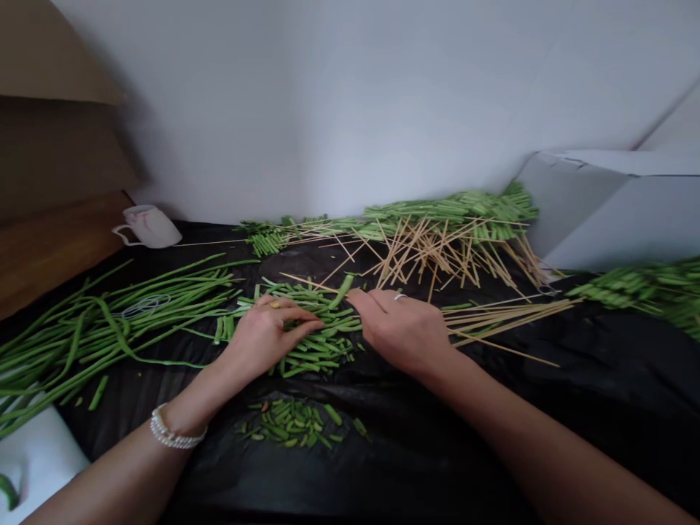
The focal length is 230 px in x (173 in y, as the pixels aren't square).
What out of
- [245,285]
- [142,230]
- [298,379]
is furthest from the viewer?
[142,230]

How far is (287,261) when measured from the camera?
1.604 ft

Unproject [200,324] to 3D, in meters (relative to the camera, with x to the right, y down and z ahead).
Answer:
(-0.233, 0.129, 0.323)

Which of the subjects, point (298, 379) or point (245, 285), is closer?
point (298, 379)

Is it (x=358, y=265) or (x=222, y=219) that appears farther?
(x=222, y=219)

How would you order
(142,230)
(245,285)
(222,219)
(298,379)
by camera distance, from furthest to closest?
(222,219) > (142,230) > (245,285) > (298,379)

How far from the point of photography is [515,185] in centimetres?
56.1

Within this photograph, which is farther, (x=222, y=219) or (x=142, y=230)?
(x=222, y=219)

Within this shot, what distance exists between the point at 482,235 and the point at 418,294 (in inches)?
7.83

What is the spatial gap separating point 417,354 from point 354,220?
1.426 feet

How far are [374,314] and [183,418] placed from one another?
0.202 m

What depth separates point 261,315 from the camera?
237mm

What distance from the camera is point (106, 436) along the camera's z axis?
0.640 ft

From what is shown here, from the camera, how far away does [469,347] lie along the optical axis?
32.5 centimetres

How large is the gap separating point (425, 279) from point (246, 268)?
36.2 cm

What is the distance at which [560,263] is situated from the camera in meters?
0.458

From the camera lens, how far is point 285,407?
237mm

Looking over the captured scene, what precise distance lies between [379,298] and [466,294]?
255 millimetres

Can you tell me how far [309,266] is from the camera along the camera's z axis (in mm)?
470

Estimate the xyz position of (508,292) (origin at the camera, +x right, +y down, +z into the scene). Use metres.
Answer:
(0.268, 0.069, 0.436)

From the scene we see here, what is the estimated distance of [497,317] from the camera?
14.62 inches

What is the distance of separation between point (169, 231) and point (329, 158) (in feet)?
1.494

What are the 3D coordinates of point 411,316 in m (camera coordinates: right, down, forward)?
(0.053, 0.063, 0.210)
